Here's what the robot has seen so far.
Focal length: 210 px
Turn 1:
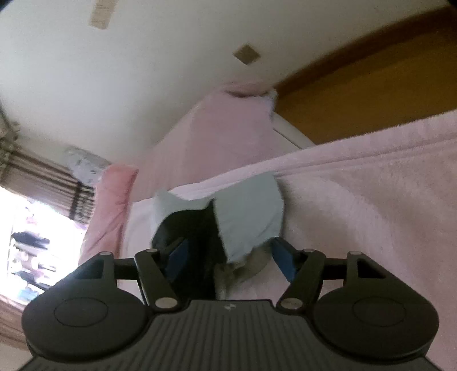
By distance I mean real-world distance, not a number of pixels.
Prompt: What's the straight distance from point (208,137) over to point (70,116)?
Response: 163.5 centimetres

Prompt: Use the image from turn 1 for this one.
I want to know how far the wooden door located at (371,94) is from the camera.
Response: 60.1 centimetres

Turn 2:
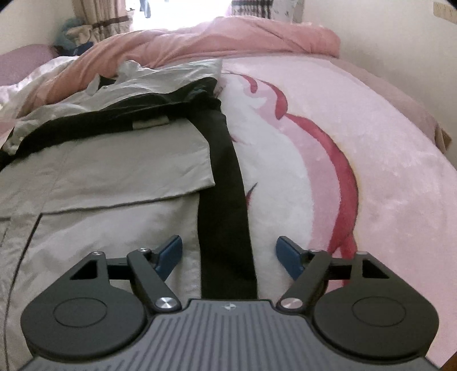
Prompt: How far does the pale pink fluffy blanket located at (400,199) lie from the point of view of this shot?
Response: 15.5 centimetres

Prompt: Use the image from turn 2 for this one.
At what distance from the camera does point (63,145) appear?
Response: 26.5 centimetres

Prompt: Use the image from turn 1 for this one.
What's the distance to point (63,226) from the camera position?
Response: 225.4 centimetres

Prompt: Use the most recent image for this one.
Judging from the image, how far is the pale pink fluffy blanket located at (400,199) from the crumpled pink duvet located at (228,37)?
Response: 80.7 centimetres

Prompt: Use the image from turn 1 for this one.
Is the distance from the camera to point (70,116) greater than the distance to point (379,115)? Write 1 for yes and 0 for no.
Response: 1

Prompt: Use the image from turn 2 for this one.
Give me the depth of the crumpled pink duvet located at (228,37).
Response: 66.8 centimetres

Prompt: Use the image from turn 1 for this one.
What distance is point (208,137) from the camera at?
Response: 36.3 centimetres

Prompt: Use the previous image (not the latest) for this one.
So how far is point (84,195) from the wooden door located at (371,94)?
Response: 265.1 centimetres

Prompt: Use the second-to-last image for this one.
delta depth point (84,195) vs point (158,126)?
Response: 68.5 centimetres

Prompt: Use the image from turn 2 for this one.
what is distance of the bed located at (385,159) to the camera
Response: 19.6 centimetres

